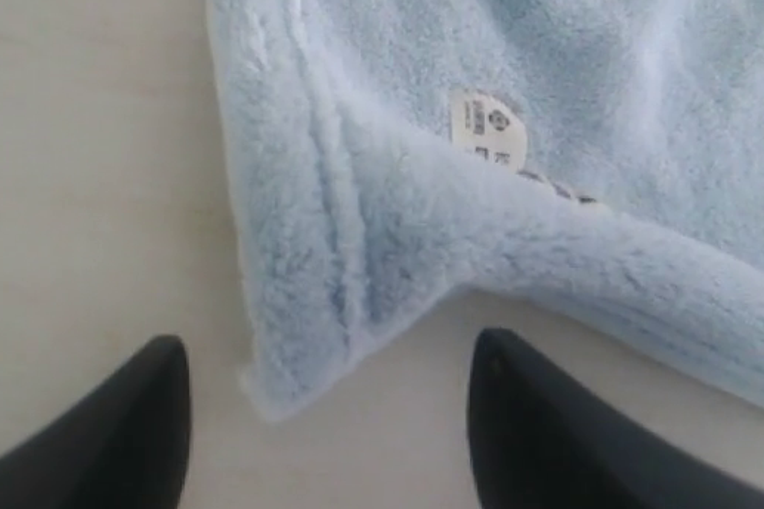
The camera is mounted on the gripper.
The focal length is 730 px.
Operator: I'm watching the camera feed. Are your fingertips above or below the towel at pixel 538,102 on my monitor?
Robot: below
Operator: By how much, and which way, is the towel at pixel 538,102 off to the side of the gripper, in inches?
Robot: right by 2.1
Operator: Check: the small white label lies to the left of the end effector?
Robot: nope
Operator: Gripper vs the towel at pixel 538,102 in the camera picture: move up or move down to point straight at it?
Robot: up
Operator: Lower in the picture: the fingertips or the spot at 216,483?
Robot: the spot at 216,483
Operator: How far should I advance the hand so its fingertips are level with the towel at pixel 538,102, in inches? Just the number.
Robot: 3.5
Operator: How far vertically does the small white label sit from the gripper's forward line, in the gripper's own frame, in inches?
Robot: up by 1.2
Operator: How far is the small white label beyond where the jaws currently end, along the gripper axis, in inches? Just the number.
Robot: 3.1
